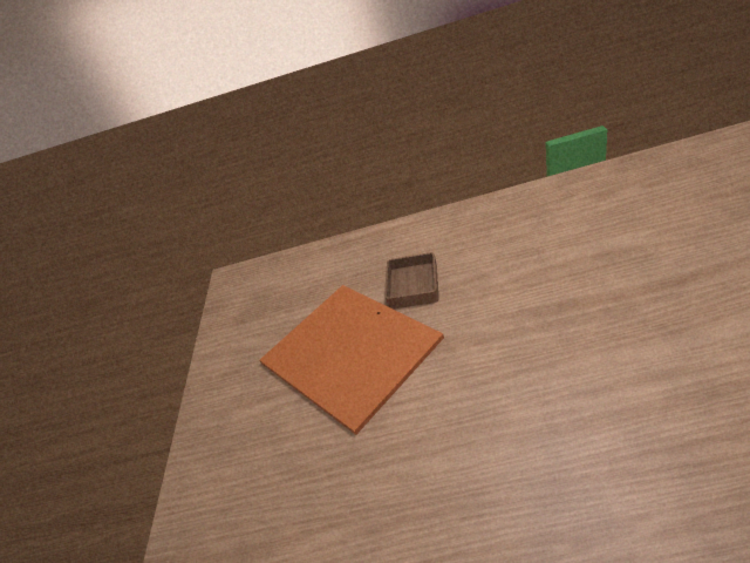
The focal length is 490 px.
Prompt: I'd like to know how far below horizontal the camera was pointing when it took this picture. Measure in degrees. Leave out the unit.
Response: 40

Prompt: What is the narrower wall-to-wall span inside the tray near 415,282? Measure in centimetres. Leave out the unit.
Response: 7.5

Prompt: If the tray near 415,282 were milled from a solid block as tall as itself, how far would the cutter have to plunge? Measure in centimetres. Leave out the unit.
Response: 2.0

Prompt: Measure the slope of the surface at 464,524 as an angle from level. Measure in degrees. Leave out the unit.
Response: 0

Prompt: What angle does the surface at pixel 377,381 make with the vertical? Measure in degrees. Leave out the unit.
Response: 90

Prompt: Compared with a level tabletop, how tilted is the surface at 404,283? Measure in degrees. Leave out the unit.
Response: 0

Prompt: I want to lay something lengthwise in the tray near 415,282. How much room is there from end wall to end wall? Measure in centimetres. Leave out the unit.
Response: 8.9

